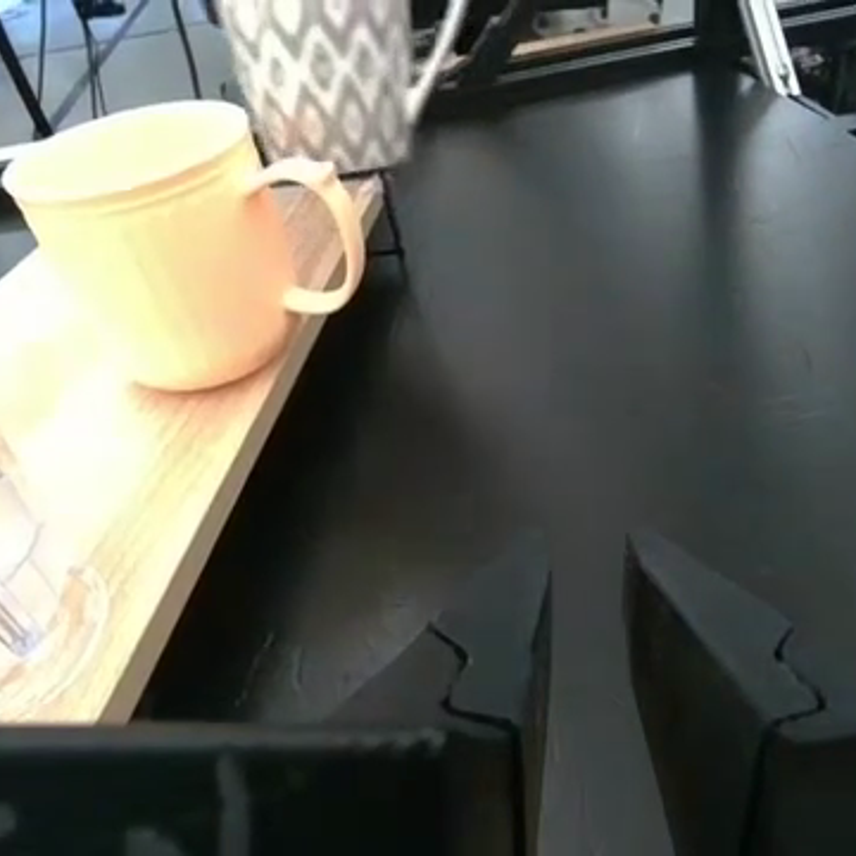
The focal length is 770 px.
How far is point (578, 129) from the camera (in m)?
0.600
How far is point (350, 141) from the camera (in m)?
0.334
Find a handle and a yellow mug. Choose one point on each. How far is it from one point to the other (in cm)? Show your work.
Handle: at (291, 170), depth: about 26.7 cm
Yellow mug: at (139, 191), depth: about 24.6 cm
Offset in the image plane: about 4.5 cm
Depth offset = 26.7 - 24.6 = 2.1 cm
Distance = sqrt(offset in the image plane^2 + depth offset^2) = sqrt(4.5^2 + 2.1^2) = 5.0 cm
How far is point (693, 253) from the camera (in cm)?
43.5
